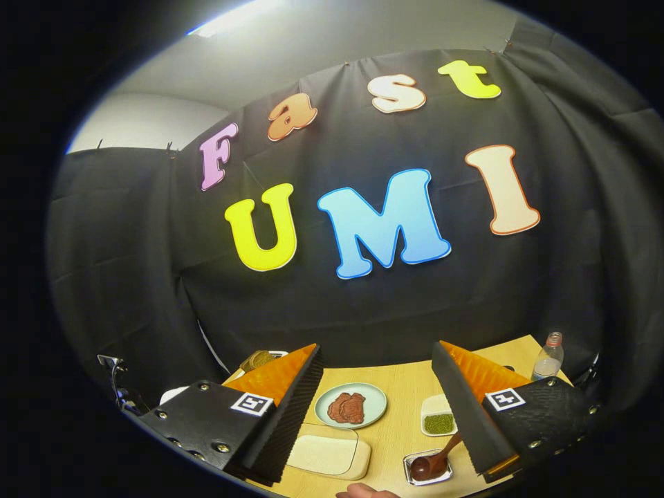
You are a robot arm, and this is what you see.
What depth does the camera see pixel 506,353 at? Tell me briefly.
Around 41.9cm.
Not the pixel distance, the real one: how far is pixel 535,147 from pixel 360,140? Tell me briefly.
Roughly 60.6cm.
how far is it pixel 530,316 to pixel 506,353
Tell me briefly.
Roughly 17.7cm in a straight line.
Give an estimate of the distance between pixel 311,323 and pixel 472,268. Tell me briefly.
Best guess: 56.9cm.
Which sits closer to the camera, pixel 472,268 or pixel 360,140, in this frame? Tell me briefly.
Pretty sure it's pixel 472,268.
So how far away from us is pixel 420,121 in this picture? Tell me briefly.
57.0cm, roughly.
depth from camera for pixel 535,147
Tell me briefly.
41.5cm or so.
